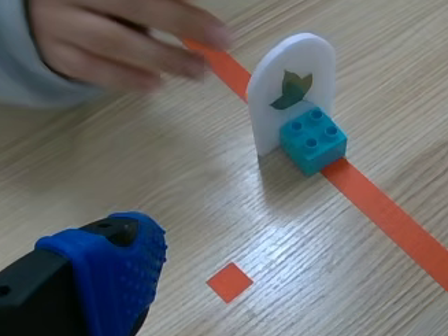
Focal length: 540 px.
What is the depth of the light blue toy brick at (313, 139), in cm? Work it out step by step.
True size ≈ 3.7 cm
Edges: (299, 116), (328, 165)
Size in the image = √((328 − 299)² + (165 − 116)²) = 57 px
Depth = focal length × true size / size in the image = 540 × 3.7 / 57 = 35.1 cm
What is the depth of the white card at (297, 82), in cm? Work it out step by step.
True size ≈ 6.4 cm
Edges: (250, 112), (335, 60)
Size in the image = √((335 − 250)² + (112 − 60)²) = 100 px
Depth = focal length × true size / size in the image = 540 × 6.4 / 100 = 34.6 cm
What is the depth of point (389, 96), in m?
0.39
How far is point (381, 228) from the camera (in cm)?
33.4
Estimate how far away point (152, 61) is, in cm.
28.2
